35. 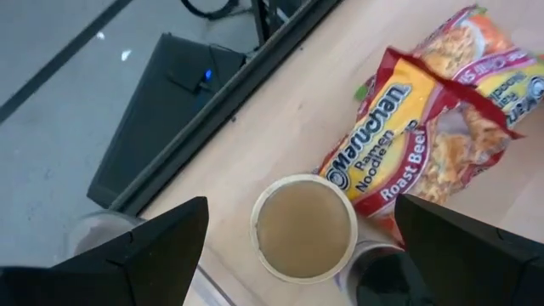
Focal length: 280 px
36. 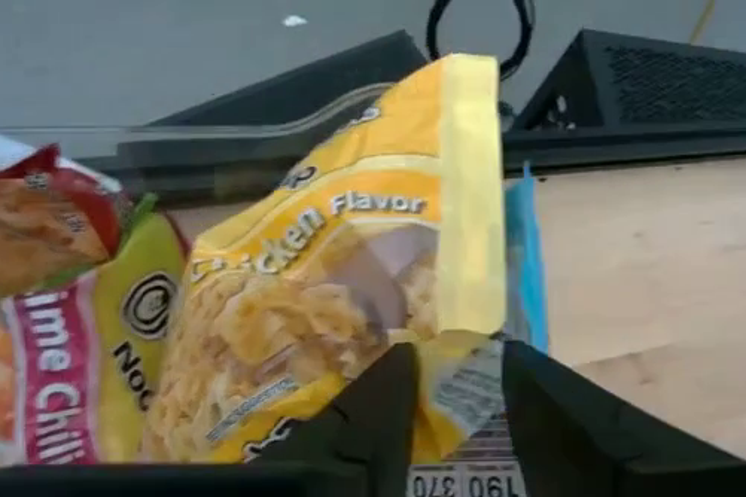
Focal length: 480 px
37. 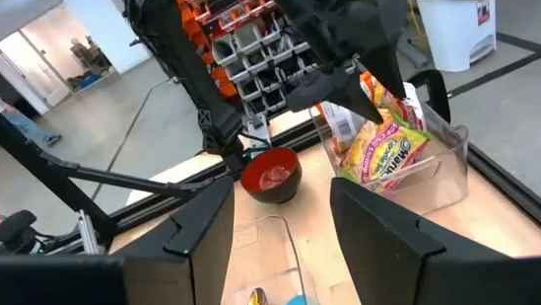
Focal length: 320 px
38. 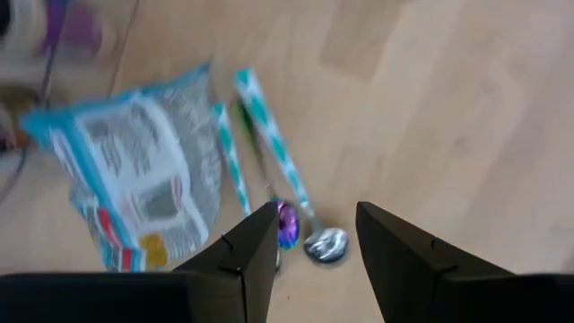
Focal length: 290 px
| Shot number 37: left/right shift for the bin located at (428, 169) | 20.5 centimetres to the right. |
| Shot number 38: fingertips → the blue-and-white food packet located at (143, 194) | 12.0 centimetres. |
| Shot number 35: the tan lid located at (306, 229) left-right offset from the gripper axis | 0.7 centimetres to the right. |
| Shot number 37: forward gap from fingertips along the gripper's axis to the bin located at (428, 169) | 25.2 centimetres. |
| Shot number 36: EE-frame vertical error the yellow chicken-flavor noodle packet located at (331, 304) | 1.0 centimetres up. |
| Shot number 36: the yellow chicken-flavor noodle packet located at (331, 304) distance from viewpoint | 11.3 centimetres. |
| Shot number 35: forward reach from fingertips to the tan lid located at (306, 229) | 3.0 centimetres. |
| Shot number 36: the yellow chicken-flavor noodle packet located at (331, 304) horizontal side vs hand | Left. |
